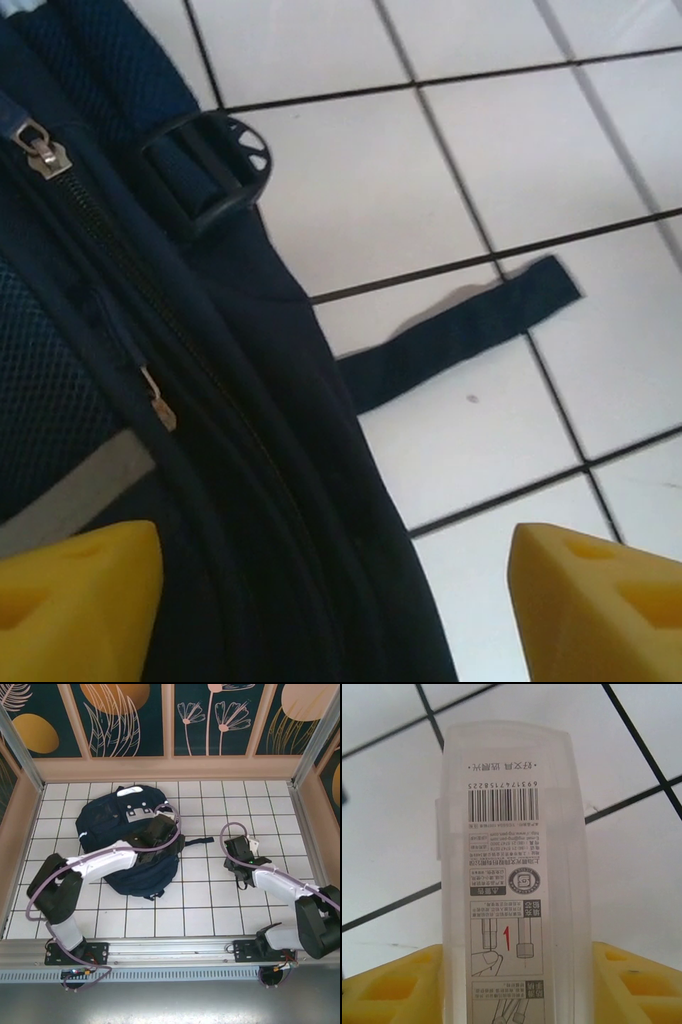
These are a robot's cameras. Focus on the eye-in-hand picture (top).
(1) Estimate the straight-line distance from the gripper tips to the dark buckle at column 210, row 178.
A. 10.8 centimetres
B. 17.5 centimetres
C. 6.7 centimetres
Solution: A
